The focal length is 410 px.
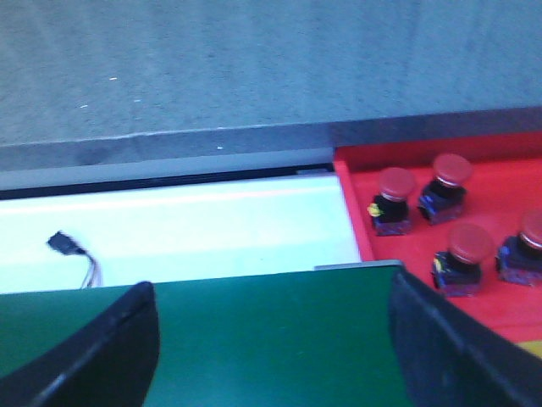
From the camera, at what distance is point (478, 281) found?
0.385m

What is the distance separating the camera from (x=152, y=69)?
525 millimetres

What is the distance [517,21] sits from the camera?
557 millimetres

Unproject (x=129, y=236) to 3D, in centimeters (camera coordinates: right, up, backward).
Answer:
(-16.4, -4.8, -47.3)

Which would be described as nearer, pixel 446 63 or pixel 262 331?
pixel 262 331

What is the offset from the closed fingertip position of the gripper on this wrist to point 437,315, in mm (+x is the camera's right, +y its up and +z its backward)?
(34, 6, 29)

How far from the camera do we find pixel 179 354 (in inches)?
12.50

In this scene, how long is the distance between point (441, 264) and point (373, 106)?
0.182 metres

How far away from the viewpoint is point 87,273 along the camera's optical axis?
0.444 meters

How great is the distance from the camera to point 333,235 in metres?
0.462

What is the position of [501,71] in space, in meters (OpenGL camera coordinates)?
(0.265, 0.143, -0.487)

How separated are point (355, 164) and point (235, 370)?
0.944 feet

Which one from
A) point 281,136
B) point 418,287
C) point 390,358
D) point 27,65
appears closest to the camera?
point 418,287

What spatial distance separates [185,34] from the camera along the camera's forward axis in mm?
580

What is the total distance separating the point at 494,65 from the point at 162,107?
0.393 m

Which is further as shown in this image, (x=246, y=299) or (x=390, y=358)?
(x=246, y=299)

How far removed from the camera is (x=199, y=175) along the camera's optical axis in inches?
20.68

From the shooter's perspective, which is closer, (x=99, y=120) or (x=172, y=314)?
(x=172, y=314)

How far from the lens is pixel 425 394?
0.094m

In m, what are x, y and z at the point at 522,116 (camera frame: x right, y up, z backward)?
(0.268, 0.084, -0.453)

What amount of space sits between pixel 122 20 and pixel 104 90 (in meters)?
0.171

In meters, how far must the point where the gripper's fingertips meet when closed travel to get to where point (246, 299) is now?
0.232

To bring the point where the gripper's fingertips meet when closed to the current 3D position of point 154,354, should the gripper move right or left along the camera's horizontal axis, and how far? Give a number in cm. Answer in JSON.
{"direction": "left", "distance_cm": 3.1}

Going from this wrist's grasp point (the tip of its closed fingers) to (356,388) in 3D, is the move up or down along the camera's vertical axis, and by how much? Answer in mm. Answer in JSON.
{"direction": "down", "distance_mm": 105}

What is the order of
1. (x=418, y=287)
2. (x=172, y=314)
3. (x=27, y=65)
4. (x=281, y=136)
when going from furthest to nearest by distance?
(x=27, y=65)
(x=281, y=136)
(x=172, y=314)
(x=418, y=287)

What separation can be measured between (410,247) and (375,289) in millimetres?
121

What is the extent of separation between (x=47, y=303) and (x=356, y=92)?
372mm
